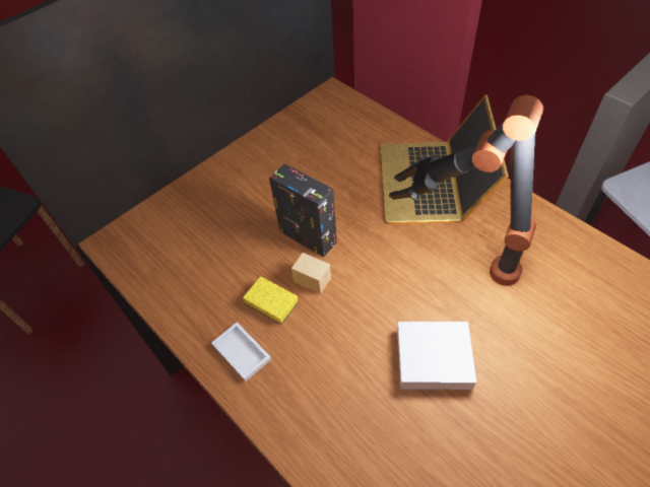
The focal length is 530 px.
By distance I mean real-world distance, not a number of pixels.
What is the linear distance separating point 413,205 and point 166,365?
4.098 ft

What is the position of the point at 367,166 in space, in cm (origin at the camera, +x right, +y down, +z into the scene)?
(12.5, -22.8, 157.6)

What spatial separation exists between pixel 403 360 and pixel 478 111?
0.74 metres

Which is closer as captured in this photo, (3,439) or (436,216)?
(436,216)

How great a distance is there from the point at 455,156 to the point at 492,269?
35.4 cm

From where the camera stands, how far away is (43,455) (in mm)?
2038

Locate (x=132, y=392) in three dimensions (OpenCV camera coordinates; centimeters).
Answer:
(-78.6, 60.8, 216.9)

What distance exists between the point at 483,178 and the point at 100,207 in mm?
1028

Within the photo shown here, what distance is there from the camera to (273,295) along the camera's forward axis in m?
1.29

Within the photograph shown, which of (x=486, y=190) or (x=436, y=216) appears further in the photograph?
(x=436, y=216)

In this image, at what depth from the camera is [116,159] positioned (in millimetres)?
1398

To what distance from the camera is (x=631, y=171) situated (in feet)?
6.93

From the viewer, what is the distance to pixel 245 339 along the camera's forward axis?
49.52 inches

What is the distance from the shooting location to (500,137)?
98.8cm

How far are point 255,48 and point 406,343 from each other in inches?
36.81

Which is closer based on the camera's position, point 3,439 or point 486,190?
point 486,190

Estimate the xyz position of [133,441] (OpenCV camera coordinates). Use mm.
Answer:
(-739, 766, 2048)

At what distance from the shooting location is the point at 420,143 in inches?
63.17

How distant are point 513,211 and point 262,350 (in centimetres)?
63.6

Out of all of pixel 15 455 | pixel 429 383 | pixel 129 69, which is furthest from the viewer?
pixel 15 455

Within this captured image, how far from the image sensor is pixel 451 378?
113.1 centimetres

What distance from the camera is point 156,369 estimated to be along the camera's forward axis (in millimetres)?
2221

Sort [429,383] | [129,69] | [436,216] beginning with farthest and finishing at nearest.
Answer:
[436,216] > [129,69] > [429,383]
